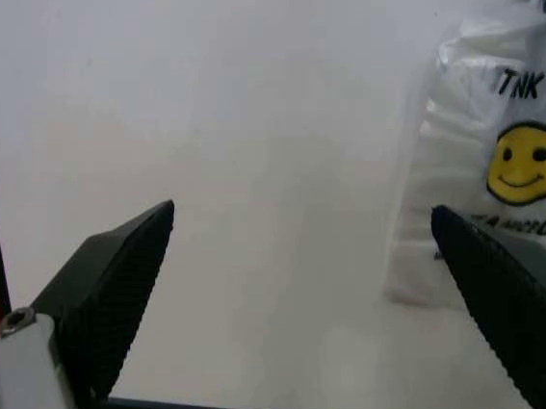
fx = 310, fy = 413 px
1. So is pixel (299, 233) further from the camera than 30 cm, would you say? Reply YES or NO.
YES
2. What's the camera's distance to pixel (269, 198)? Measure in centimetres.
47.1 cm
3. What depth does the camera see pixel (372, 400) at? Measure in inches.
20.9 in
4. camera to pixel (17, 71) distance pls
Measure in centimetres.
45.7 cm
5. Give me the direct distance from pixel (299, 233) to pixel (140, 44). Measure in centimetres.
30.6 cm
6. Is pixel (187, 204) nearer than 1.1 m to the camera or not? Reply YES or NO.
YES
